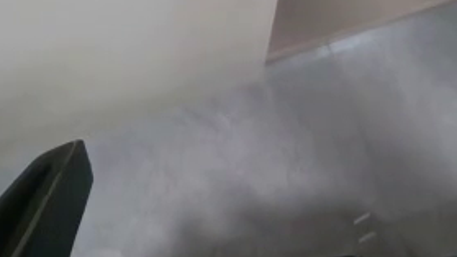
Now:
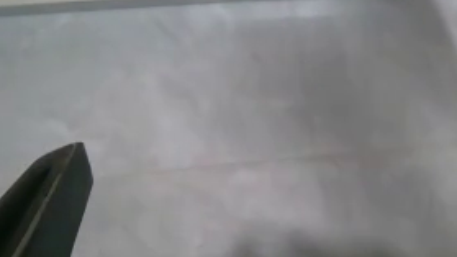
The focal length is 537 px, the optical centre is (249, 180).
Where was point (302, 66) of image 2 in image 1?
[357, 122]
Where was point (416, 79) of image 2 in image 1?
out of view
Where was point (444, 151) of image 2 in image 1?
out of view
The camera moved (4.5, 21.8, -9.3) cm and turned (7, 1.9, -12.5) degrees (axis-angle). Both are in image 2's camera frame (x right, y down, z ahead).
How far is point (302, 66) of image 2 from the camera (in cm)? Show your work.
Same point in image 1: (357, 122)
Lens distortion: small
Corrected for the turn = (357, 122) rotated by (-7, -1.9, 12.5) degrees = (341, 210)
Shift in y = 210 - 66 = 144 px
Pixels from centre = 210 - 180 = 30 px
Depth = (focal length * move down - pixels from centre * move ahead) / shift = (537 * 21.8 - 30 * (-9.3)) / 144 = (11706.6 - (-279)) / 144 = 11985.6 / 144 = 83.2 cm
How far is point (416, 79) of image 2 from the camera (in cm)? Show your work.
Same point in image 1: out of view, so can't triangulate
Estimated depth ~ 84.9 cm
